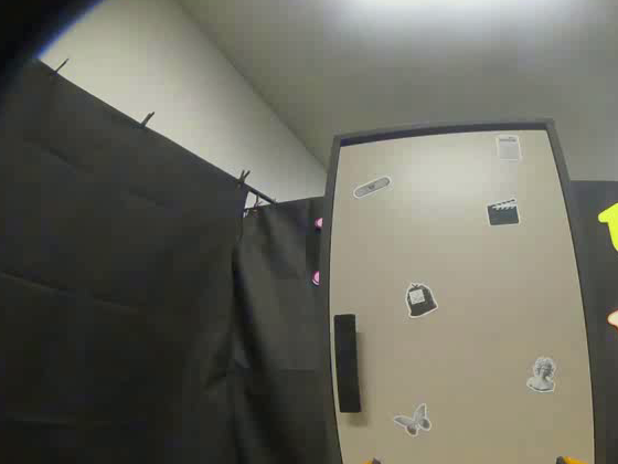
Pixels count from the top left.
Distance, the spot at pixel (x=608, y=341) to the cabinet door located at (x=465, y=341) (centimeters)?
~87.2 centimeters
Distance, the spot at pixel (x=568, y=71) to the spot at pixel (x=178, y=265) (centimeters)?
~226.0 centimeters
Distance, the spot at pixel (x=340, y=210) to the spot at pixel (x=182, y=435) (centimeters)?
~86.3 centimeters
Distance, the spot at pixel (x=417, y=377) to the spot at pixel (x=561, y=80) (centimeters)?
~223.8 centimeters
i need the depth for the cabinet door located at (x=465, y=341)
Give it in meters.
It's about 0.390 meters away.
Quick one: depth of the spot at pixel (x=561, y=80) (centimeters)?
Estimated at 166.8 centimeters.
